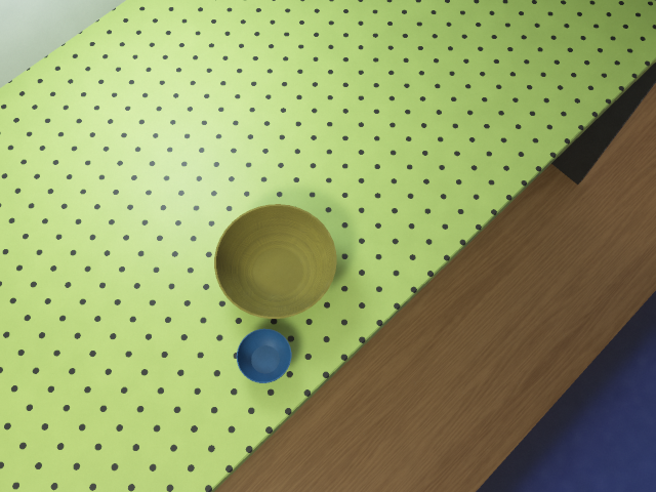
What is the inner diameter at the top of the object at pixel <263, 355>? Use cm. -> 7.8
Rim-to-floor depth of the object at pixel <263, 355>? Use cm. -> 2.7
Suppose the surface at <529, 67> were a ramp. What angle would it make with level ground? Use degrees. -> 0
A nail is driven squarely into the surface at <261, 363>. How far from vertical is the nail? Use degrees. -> 0
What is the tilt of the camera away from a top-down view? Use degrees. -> 22
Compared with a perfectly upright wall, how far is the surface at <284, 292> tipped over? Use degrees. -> 85
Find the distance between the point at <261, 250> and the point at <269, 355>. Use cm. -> 17.0
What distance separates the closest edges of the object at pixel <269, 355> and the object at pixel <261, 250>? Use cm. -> 1.9
